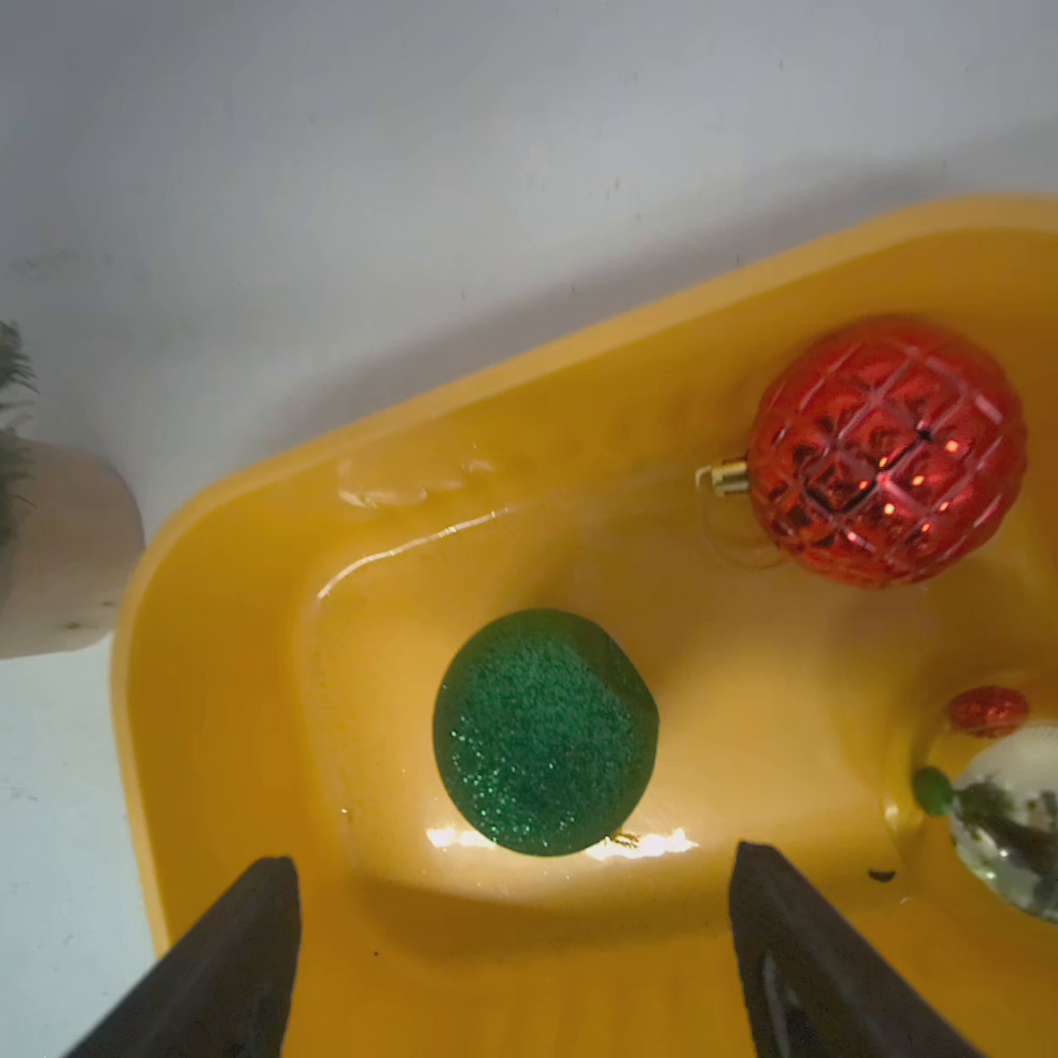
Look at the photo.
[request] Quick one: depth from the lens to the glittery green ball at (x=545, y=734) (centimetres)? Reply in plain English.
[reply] The z-distance from the camera to the glittery green ball at (x=545, y=734) is 14.2 centimetres.
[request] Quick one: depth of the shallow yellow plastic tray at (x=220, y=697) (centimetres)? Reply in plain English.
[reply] The z-distance from the camera to the shallow yellow plastic tray at (x=220, y=697) is 17.3 centimetres.
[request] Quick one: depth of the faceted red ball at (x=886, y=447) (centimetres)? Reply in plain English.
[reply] The z-distance from the camera to the faceted red ball at (x=886, y=447) is 12.5 centimetres.
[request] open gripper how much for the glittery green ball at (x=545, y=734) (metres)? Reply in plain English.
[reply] From the image, the width of the glittery green ball at (x=545, y=734) is estimated at 0.055 metres.
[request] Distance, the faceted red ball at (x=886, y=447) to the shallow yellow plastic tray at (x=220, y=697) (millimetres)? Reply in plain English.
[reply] Straight-line distance, the faceted red ball at (x=886, y=447) to the shallow yellow plastic tray at (x=220, y=697): 178 millimetres.
